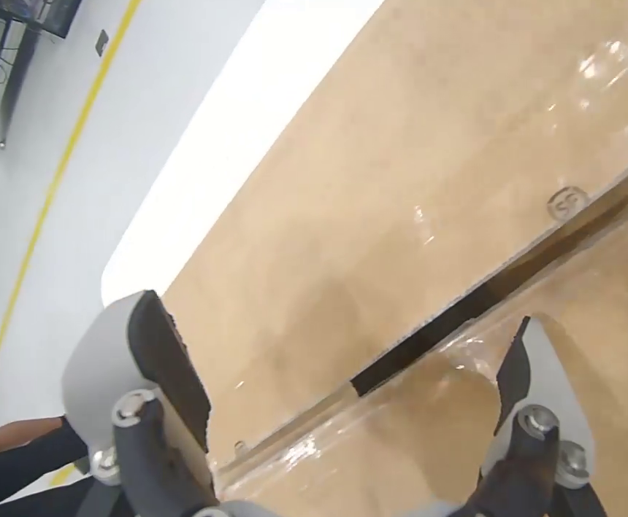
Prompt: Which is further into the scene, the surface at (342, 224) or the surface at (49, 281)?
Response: The surface at (49, 281).

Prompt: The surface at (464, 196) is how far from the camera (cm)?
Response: 12.3 cm.

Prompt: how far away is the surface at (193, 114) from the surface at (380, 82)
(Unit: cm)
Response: 157.2 cm.

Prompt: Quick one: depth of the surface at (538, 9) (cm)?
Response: 11.3 cm.

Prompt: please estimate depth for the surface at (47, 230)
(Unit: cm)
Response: 237.8 cm.

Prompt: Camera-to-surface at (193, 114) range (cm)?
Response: 153.5 cm.

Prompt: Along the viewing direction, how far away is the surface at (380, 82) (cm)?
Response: 14.6 cm.

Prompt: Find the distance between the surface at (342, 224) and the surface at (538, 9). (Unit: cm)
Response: 10.0 cm.

